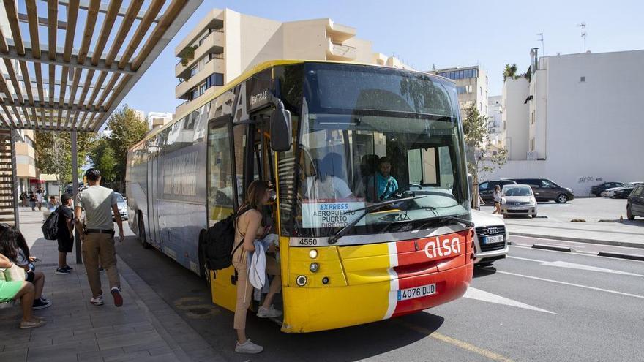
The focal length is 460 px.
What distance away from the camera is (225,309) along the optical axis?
6.89 m

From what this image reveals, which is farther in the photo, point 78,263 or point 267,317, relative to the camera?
point 78,263

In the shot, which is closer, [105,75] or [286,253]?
[286,253]

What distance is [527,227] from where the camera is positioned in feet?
60.2

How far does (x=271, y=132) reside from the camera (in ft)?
14.6

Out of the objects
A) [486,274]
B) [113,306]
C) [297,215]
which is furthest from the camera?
[486,274]

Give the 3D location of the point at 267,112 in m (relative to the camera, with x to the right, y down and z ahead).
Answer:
(-0.62, -0.77, 5.19)

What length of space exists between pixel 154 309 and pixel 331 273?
3.55 metres

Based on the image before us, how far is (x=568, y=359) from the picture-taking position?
15.3 ft

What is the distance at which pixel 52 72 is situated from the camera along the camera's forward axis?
7.20 metres

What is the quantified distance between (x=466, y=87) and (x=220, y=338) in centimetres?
7998

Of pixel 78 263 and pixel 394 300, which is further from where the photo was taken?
pixel 78 263

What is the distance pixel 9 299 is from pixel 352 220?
429cm

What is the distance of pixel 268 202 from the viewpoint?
195 inches

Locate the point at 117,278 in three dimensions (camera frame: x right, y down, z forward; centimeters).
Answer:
(-302, 144, 679)

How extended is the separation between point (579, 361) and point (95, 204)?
251 inches

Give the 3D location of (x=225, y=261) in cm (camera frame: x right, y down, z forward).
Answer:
(-107, 90, 512)

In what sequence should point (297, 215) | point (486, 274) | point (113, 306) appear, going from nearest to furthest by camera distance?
point (297, 215), point (113, 306), point (486, 274)

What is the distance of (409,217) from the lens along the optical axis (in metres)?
4.91

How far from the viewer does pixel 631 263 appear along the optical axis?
34.5ft

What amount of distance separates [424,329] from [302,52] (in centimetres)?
4858

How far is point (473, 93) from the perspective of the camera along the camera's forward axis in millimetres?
78125

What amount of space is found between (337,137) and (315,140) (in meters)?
0.23
